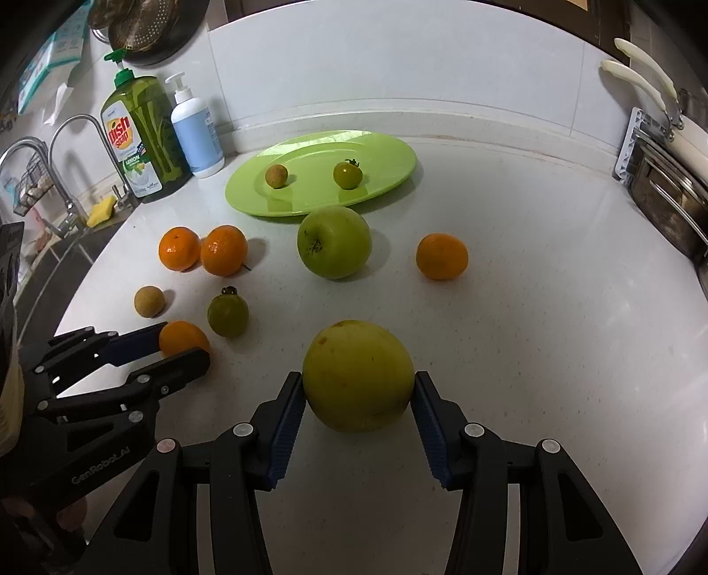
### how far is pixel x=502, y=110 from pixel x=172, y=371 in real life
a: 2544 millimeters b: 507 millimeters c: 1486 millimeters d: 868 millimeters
b

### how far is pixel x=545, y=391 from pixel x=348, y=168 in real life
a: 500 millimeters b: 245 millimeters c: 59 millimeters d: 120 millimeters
b

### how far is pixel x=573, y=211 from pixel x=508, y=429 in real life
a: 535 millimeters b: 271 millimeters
b

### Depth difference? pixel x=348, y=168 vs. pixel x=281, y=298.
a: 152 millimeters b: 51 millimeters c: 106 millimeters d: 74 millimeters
b

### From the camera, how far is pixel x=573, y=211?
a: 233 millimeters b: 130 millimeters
a

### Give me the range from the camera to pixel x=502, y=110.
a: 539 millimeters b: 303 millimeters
b

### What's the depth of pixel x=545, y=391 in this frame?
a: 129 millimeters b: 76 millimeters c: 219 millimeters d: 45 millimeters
a

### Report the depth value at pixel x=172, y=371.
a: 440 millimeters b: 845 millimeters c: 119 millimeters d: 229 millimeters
c

